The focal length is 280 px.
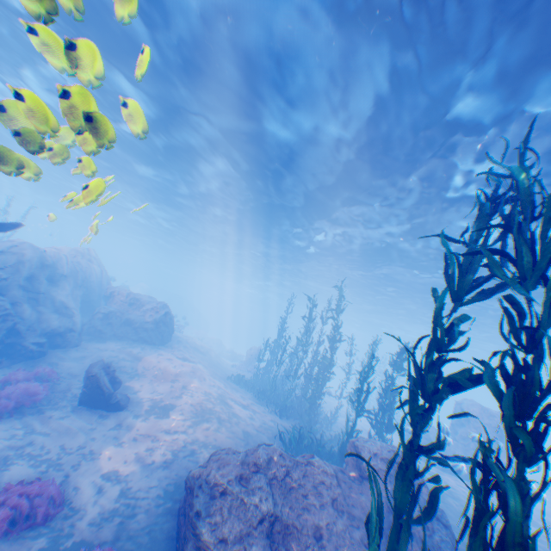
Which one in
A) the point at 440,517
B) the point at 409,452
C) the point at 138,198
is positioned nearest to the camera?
the point at 409,452

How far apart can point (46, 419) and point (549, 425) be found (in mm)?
13181

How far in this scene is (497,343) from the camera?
33188 millimetres

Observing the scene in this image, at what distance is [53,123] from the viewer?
3840 millimetres

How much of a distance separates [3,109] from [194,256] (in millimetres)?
42589

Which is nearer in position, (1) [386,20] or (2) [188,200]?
(1) [386,20]

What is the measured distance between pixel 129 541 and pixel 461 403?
67.9 feet

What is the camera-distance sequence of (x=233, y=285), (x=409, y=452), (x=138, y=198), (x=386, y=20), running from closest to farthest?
1. (x=409, y=452)
2. (x=386, y=20)
3. (x=138, y=198)
4. (x=233, y=285)

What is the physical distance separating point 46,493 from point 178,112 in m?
15.7

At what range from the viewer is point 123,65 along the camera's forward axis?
41.2 ft

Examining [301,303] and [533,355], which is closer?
[533,355]

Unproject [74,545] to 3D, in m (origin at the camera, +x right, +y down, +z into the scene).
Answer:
(-4.42, 5.93, 6.05)

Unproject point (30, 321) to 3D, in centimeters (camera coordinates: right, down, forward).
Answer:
(-1149, 216, 1292)

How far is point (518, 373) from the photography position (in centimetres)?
325

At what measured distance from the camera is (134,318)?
17.6 meters

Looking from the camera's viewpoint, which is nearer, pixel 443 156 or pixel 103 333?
pixel 443 156

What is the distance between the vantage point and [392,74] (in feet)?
29.4

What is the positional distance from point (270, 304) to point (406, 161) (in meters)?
58.1

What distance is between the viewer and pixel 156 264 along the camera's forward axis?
7319 centimetres

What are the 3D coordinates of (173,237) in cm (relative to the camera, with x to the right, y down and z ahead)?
(-1444, -542, 3900)

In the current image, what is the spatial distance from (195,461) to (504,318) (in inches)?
1126

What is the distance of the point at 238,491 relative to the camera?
6.00 m

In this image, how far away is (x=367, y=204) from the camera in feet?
52.5
